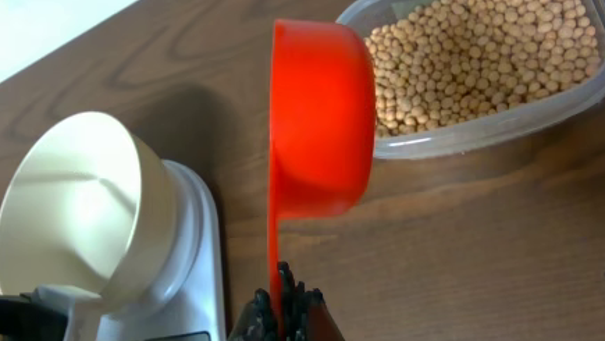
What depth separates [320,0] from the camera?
16.49 inches

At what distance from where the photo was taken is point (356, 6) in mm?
307

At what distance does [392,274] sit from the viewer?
31.5 cm

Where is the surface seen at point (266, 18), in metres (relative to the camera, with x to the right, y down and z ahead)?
(-0.036, -0.148, 0.441)

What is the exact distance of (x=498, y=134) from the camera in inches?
9.80

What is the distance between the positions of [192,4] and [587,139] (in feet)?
1.314

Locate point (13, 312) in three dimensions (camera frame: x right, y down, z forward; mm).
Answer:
(-169, 83, 251)

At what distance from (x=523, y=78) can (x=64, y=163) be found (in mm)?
362

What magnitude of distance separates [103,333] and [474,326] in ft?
0.990

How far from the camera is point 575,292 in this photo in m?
0.269

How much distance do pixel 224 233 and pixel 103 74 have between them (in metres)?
0.286

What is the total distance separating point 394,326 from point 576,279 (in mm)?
111

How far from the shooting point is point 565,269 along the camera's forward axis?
274 millimetres

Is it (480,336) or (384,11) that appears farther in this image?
(384,11)

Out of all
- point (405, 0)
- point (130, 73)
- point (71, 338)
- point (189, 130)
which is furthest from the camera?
point (130, 73)

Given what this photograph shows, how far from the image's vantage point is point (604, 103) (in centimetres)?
29.3

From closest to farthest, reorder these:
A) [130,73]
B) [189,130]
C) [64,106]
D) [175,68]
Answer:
1. [189,130]
2. [175,68]
3. [130,73]
4. [64,106]

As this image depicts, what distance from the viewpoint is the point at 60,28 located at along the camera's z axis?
569 millimetres

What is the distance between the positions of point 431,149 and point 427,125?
2.0 centimetres

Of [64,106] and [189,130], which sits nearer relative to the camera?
[189,130]

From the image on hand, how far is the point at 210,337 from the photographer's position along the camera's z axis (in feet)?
1.112

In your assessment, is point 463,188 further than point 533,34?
Yes

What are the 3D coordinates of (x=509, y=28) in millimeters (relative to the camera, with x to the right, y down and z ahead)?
(123, -85, 278)
